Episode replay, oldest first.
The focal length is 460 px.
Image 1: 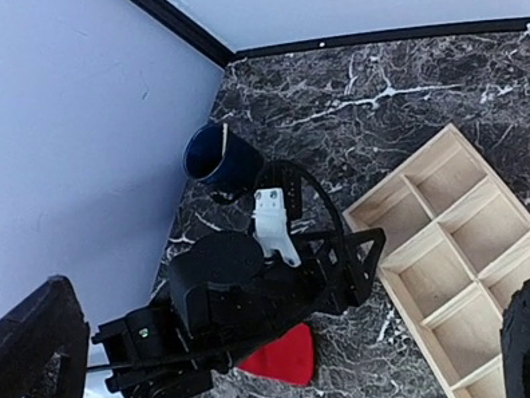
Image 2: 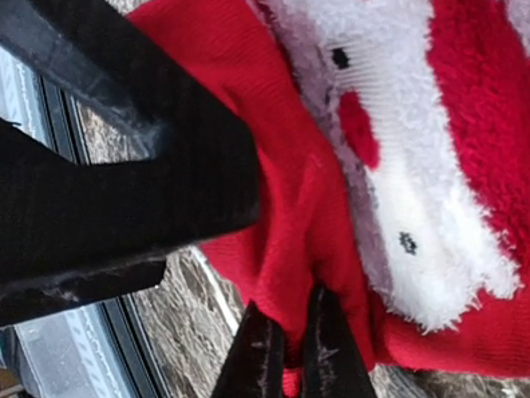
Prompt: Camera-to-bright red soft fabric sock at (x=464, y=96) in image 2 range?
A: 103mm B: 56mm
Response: B: 56mm

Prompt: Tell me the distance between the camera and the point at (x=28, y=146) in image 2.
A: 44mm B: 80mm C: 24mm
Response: B: 80mm

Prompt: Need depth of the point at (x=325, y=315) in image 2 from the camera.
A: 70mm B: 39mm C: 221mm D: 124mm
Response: A: 70mm

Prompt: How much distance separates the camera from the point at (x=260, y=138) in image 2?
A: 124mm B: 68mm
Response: B: 68mm

